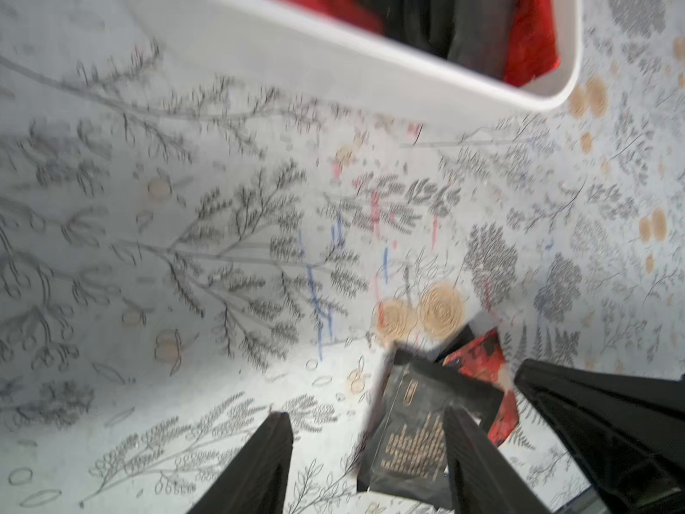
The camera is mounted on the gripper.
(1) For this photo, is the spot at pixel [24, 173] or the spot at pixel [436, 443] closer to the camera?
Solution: the spot at pixel [24, 173]
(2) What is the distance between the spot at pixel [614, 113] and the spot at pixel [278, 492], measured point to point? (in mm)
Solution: approximately 437 mm
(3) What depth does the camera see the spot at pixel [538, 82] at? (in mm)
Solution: approximately 175 mm
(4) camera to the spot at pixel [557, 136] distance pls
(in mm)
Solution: approximately 257 mm
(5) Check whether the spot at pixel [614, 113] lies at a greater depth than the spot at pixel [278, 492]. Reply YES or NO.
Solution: YES
